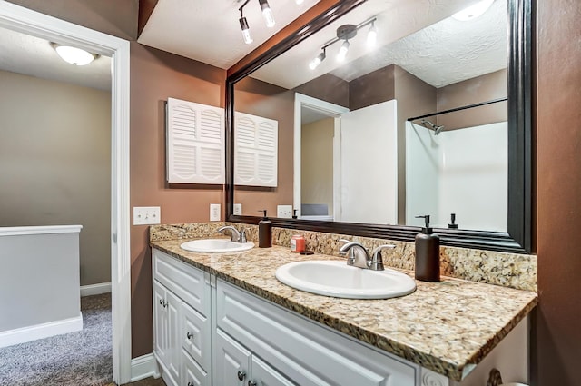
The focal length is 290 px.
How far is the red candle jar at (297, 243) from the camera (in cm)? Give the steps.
Endpoints: (298, 234), (298, 252)
True span ≈ 9.6 cm
Apparent span = 252 - 234 = 18 px
Depth = focal length * true span / apparent span = 290 * 9.6 / 18 = 154.7 cm
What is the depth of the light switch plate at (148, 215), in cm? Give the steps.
Endpoints: (133, 215), (160, 215)
True span ≈ 18.3 cm
Apparent span = 160 - 133 = 27 px
Depth = focal length * true span / apparent span = 290 * 18.3 / 27 = 196.6 cm
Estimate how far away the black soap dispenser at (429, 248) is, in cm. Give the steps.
Endpoints: (427, 214), (427, 281)
True span ≈ 22.5 cm
Apparent span = 281 - 214 = 67 px
Depth = focal length * true span / apparent span = 290 * 22.5 / 67 = 97.4 cm
